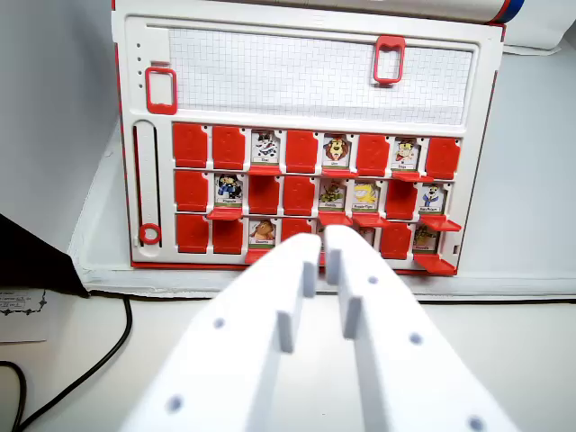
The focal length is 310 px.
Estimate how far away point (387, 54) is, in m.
0.257
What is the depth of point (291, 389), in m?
0.268
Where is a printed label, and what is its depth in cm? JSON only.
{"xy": [22, 301], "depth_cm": 28.2}
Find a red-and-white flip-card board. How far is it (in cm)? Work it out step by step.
Pixel: (301, 63)
Edge pixels: (122, 133), (481, 145)
Apparent size = sqrt((481 - 122)^2 + (145 - 133)^2) = 359 px
Real size: about 31.1 cm
Distance = focal length * real size / apparent size = 310 * 31.1 / 359 = 26.9 cm
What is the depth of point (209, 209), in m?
0.280
